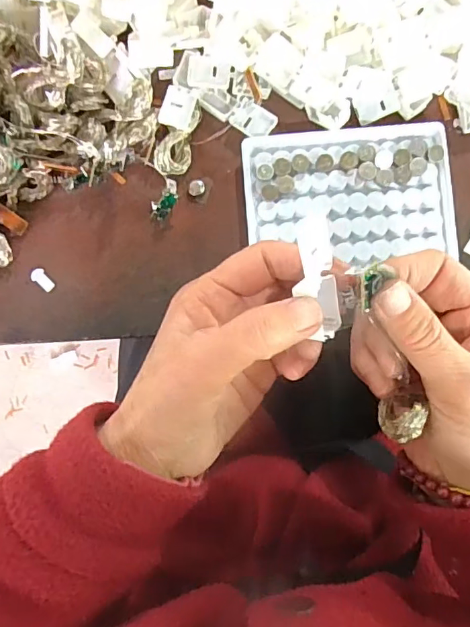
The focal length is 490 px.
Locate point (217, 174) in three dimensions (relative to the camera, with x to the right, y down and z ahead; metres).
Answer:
(-0.012, -0.095, 0.330)

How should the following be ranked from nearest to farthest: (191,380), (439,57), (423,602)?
(191,380) → (423,602) → (439,57)

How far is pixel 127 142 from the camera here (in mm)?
318

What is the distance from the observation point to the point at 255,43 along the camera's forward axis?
0.311 metres

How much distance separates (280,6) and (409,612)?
1.173ft

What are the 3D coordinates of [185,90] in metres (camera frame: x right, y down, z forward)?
(-0.032, -0.147, 0.319)

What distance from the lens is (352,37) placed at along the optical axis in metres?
0.306

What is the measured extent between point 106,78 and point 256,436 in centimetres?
29.4

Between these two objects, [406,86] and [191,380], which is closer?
[191,380]

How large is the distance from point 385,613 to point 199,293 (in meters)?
0.181

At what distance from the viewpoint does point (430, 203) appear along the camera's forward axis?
1.027ft

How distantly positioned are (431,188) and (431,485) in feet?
0.609

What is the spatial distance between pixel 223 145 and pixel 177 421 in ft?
0.666

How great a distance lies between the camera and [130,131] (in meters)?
0.317

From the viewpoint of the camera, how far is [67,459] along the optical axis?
223 millimetres

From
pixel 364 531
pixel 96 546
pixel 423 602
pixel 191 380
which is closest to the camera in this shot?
pixel 191 380

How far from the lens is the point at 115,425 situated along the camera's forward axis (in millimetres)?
227

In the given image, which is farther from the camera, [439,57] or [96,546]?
[439,57]

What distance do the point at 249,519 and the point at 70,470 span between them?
0.182 m

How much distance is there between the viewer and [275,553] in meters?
0.347

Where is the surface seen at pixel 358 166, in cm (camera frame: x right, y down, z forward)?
(7.9, -9.4, 30.9)

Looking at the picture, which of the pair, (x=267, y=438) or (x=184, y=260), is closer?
(x=184, y=260)

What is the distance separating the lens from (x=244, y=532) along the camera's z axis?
35.4 cm
